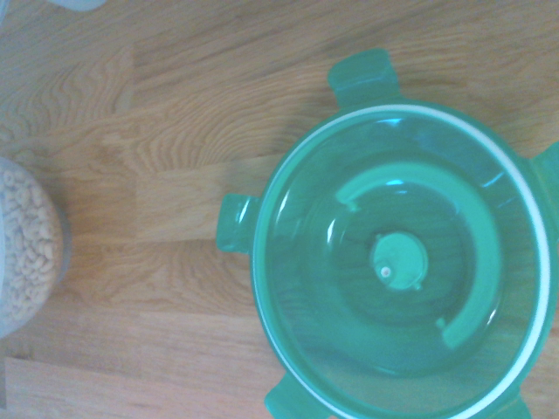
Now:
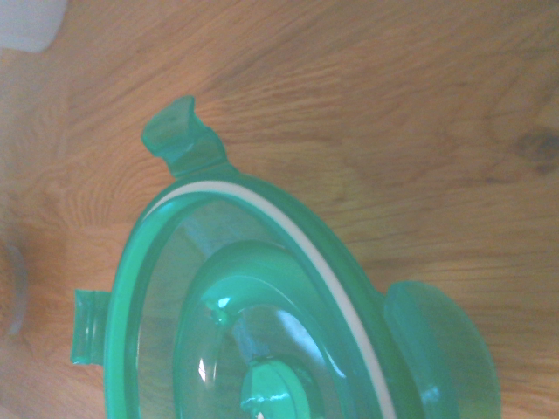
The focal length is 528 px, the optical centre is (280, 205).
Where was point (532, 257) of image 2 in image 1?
out of view
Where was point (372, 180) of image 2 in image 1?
[493, 109]
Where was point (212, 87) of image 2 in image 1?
[333, 48]
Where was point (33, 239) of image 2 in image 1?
[80, 190]
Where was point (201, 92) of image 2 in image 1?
[319, 52]
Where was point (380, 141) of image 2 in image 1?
[501, 83]
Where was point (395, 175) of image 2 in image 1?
[513, 104]
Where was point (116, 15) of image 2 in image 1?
out of view
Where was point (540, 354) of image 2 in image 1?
out of view
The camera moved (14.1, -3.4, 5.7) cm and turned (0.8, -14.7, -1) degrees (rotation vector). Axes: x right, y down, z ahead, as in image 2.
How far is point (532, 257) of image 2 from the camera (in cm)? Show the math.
In image 1: out of view, so can't triangulate
Estimated depth ≈ 13.8 cm
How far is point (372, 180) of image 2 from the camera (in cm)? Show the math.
In image 1: (493, 109)
Lens distortion: small
With the camera's turn undone = (493, 109) rotated by (-0.8, 14.7, 1) degrees = (674, 108)
Parallax in x = 674 - 372 = 302 px
Pixels from centre = 674 - 280 = 394 px
Depth = (focal length * move right - pixels from centre * move ahead) / parallax = (528 * 14.1 - 394 * 5.7) / 302 = (7444.8 - 2245.8) / 302 = 5199 / 302 = 17.2 cm
